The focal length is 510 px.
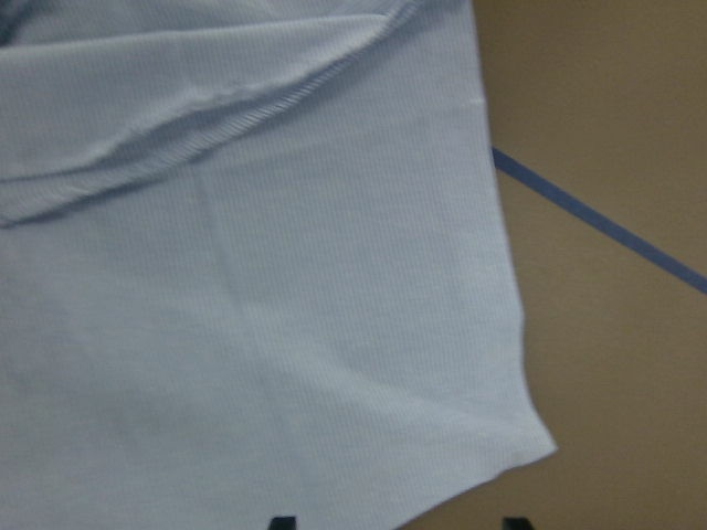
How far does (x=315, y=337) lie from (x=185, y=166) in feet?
0.375

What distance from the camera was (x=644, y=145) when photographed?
0.322 m

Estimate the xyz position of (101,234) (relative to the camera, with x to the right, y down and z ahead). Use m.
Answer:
(-0.129, -0.015, 0.259)

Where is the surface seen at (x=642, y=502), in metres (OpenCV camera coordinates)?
(0.187, 0.156, 0.330)

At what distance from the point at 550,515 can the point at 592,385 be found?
8.4 centimetres

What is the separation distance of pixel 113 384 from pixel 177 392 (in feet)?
0.104

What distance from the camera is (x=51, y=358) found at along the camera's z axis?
0.255m

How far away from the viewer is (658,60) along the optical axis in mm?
322

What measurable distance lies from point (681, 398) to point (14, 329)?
39.5 centimetres

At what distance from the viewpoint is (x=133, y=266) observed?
262mm

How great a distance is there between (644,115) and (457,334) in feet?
0.600

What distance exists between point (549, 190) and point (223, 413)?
0.229m

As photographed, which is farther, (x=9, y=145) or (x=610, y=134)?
(x=610, y=134)

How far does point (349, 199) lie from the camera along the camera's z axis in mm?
286

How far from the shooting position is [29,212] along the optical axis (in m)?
0.251

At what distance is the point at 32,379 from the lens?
254 millimetres

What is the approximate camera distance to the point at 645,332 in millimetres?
328

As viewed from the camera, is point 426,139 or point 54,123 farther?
point 426,139

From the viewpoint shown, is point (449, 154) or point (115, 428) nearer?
point (115, 428)

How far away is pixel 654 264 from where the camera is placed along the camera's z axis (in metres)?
0.328

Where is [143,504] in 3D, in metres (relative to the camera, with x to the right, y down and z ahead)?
(-0.110, 0.125, 0.265)
